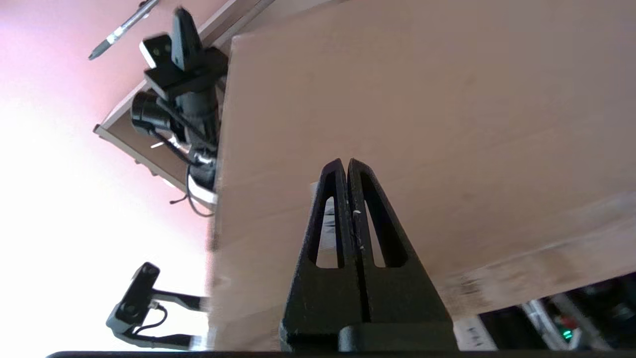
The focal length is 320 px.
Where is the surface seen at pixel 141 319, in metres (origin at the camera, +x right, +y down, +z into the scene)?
(-0.231, 0.182, 0.418)

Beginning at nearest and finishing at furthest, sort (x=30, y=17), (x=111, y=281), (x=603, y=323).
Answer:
(x=603, y=323) < (x=30, y=17) < (x=111, y=281)

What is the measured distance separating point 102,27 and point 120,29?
0.115m

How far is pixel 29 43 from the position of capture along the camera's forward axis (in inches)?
36.86

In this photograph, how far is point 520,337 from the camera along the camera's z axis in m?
0.494

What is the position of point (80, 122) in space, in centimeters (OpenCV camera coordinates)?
(-78.4, -18.9, 104.9)

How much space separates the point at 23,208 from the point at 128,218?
34.4 cm

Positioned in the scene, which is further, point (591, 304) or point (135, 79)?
point (135, 79)

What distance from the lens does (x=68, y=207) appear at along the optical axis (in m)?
1.172

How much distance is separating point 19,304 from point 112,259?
432 mm

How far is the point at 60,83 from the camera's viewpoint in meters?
0.992

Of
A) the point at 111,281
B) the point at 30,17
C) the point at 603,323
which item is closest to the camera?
the point at 603,323

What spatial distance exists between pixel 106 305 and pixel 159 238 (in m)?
0.423

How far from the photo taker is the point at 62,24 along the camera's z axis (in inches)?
36.62

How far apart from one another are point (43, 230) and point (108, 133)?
0.551 meters

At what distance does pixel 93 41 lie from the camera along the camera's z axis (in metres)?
0.959

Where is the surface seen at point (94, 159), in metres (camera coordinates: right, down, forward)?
(-0.781, -0.071, 1.111)

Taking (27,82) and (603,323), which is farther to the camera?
(27,82)

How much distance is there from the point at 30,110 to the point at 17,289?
0.781 meters

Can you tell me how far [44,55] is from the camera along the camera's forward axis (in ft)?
3.131

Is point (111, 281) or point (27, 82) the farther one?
point (111, 281)

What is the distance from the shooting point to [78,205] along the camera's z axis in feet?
3.859

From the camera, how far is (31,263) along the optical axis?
49.18 inches
